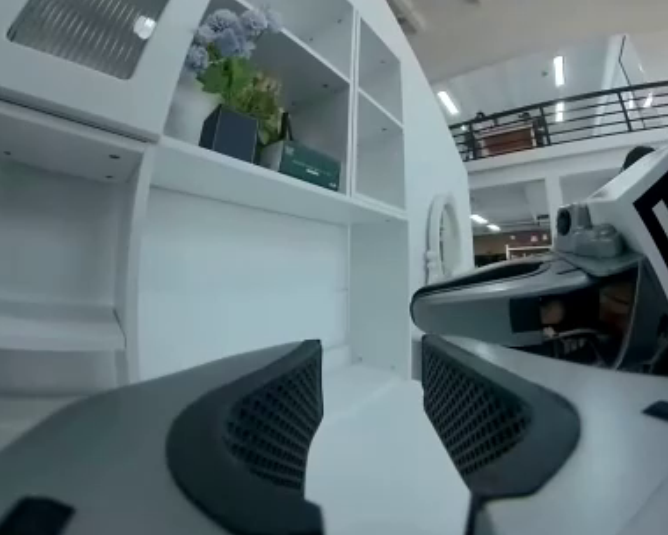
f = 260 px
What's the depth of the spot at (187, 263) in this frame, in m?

About 0.567 meters.

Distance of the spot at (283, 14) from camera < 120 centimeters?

yes

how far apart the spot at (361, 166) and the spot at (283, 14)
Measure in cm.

~59.2 centimeters

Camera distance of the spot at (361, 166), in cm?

Around 91.4 centimeters.

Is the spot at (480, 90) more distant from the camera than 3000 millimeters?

yes

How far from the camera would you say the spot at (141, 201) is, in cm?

It's about 30.0 centimeters away.

